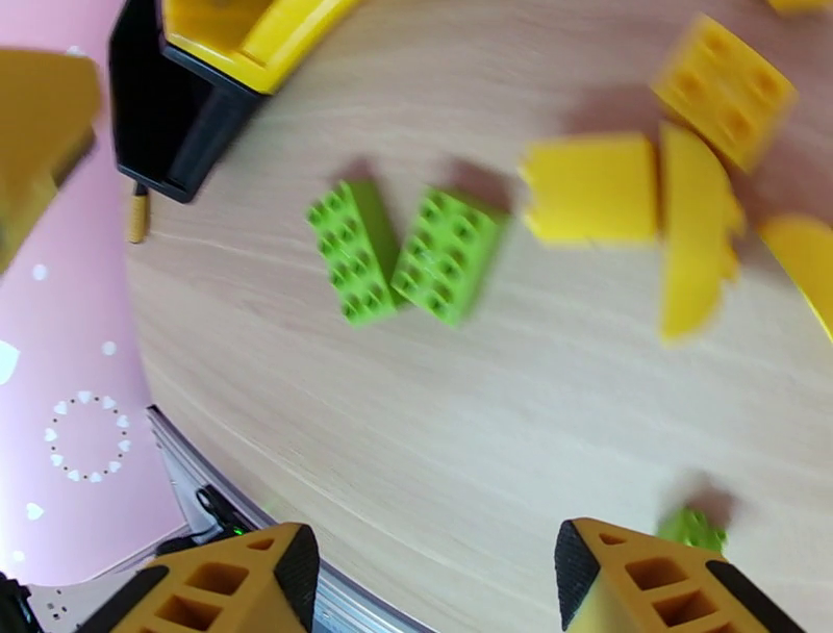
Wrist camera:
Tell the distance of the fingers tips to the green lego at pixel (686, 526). 11.8 cm
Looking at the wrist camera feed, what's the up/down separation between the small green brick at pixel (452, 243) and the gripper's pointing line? Up 3.8 cm
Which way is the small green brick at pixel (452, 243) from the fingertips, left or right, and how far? Right 0.6 cm
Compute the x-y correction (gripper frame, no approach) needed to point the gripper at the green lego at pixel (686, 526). Right 10.2 cm, down 5.2 cm
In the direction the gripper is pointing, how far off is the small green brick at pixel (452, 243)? 10.3 cm
